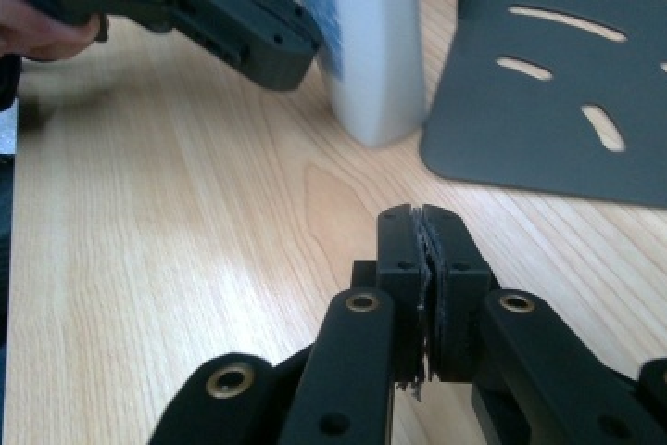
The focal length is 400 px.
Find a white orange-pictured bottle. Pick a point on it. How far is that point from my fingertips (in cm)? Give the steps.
Where the fingertips would meet: pixel (407, 245), depth ≈ 11.2 cm
White orange-pictured bottle: pixel (369, 60), depth ≈ 13.6 cm
Ahead = object depth − fingertip depth = 13.6 − 11.2 = 2.4 cm
Right of the fingertips ≈ -1.1 cm
Down from the fingertips ≈ -6.1 cm
Straight-line distance = √(ahead² + right² + down²) = √(2.4² + (-1.1)² + (-6.1)²) = 6.6 cm
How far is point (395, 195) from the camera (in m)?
0.151
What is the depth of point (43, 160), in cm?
19.8
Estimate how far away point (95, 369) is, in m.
0.132
